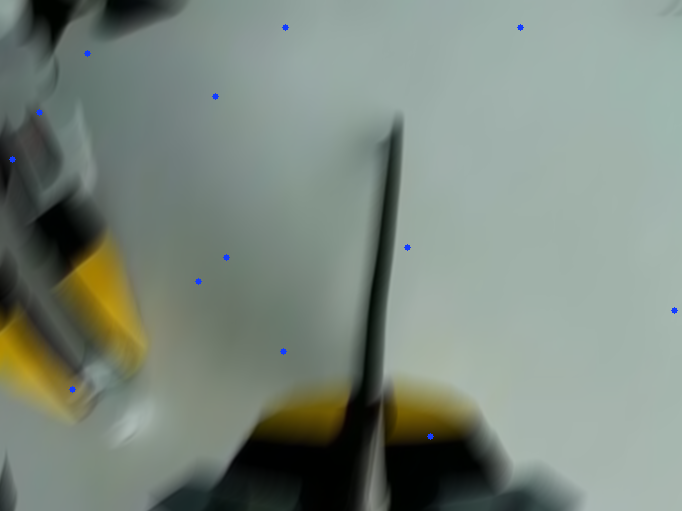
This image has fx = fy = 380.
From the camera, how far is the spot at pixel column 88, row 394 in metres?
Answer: About 0.116 m
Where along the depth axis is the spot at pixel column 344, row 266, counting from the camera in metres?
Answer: About 0.157 m
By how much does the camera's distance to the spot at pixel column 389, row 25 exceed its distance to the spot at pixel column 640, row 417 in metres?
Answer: About 0.122 m
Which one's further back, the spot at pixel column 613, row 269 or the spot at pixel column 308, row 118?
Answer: The spot at pixel column 308, row 118
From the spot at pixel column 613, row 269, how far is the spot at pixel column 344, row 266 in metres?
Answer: About 0.134 m
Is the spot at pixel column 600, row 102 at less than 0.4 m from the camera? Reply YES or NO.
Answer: YES
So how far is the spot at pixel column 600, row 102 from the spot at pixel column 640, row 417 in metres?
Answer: About 0.213 m
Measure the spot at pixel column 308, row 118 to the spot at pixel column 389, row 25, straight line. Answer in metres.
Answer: About 0.119 m
